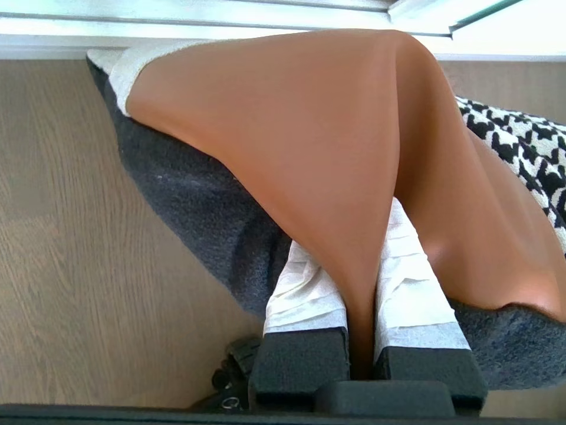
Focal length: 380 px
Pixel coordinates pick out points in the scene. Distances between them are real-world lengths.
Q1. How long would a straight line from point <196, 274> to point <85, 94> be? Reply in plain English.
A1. Estimated: 33.4 centimeters.

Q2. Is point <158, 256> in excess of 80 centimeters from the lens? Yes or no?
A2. no

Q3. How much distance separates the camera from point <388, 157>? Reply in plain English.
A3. Looks like 10.1 centimeters.

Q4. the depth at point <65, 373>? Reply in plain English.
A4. The camera is 61.1 centimeters from point <65, 373>.

